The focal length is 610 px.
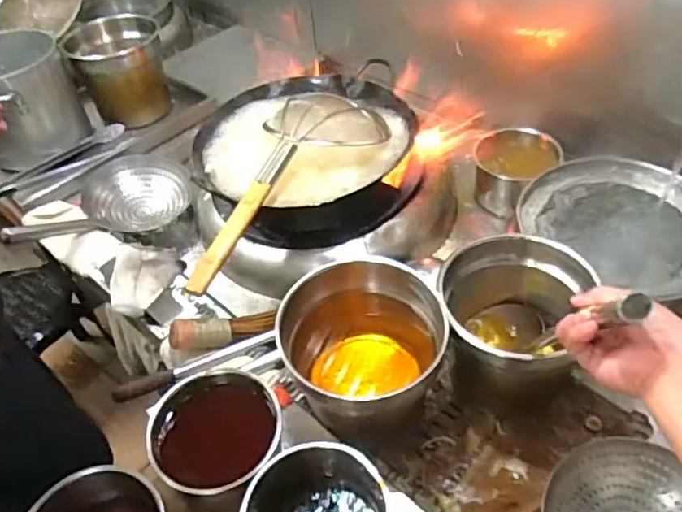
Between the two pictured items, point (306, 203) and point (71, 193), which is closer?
point (306, 203)

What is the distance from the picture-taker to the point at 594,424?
89.1cm

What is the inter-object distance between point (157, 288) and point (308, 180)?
318mm

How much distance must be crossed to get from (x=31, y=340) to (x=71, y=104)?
0.552 metres

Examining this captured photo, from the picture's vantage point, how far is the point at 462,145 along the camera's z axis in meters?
1.144

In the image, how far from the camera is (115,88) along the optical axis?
4.364ft

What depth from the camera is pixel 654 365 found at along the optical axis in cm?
49.4

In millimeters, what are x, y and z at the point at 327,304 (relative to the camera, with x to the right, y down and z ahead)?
(-20, 68, 862)

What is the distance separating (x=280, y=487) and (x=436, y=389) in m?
0.311

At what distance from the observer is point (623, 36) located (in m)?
1.114

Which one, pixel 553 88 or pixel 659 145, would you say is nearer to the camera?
pixel 659 145

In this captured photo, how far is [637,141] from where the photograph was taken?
3.791 ft

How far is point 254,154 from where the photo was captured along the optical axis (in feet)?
3.743

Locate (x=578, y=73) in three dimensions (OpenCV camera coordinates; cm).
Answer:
(46.8, -36.0, 120.4)

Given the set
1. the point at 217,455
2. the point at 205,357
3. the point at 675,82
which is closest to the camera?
the point at 217,455

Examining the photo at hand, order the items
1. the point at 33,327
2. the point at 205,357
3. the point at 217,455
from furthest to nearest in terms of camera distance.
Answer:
the point at 33,327, the point at 205,357, the point at 217,455

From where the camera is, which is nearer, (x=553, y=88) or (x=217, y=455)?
(x=217, y=455)

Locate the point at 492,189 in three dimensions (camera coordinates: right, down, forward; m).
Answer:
(0.296, -0.130, 1.198)

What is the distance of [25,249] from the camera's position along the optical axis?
1.964 metres

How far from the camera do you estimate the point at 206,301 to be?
3.716ft

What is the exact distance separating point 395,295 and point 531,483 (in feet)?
1.029

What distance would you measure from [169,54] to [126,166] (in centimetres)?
55.2

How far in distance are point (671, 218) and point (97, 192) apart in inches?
41.68
